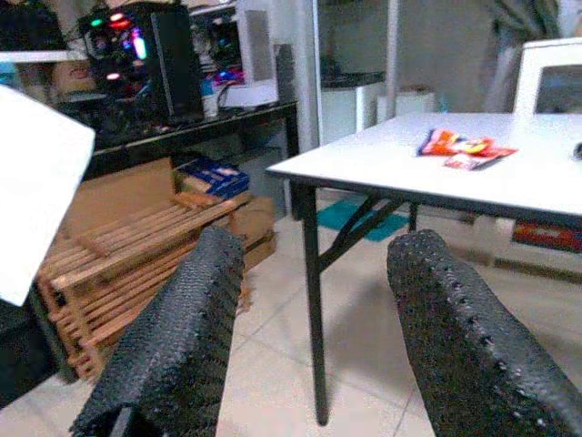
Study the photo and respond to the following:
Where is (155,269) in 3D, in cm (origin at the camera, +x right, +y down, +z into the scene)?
(-42.3, 16.9, 114.9)

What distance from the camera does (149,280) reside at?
1112mm

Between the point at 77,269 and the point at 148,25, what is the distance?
2.615 feet

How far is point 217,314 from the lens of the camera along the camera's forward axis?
0.07 meters

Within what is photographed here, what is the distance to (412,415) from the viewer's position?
3.094ft

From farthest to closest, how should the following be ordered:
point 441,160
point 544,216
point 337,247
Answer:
1. point 337,247
2. point 441,160
3. point 544,216

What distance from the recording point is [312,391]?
1022 millimetres

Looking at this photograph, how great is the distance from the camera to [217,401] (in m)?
0.07

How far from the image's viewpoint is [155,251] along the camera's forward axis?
117.2cm

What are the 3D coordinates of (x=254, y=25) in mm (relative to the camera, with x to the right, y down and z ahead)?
(-143, -774, 1479)

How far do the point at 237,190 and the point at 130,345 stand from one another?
4.669 feet

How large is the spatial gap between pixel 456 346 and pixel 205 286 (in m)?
0.05

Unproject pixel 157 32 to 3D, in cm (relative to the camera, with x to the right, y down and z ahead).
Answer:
(-42.6, -59.2, 117.6)

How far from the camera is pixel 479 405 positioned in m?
0.06

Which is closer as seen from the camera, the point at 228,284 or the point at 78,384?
the point at 228,284

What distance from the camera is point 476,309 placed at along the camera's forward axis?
0.217 ft

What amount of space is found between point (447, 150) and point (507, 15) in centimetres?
113.6

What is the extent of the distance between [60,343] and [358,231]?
91.3cm

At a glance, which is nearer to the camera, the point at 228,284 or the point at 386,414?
the point at 228,284

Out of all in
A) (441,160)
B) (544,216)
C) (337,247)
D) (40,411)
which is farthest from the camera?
(40,411)

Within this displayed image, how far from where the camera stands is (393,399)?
3.240 ft

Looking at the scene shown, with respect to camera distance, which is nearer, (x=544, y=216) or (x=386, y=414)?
(x=544, y=216)
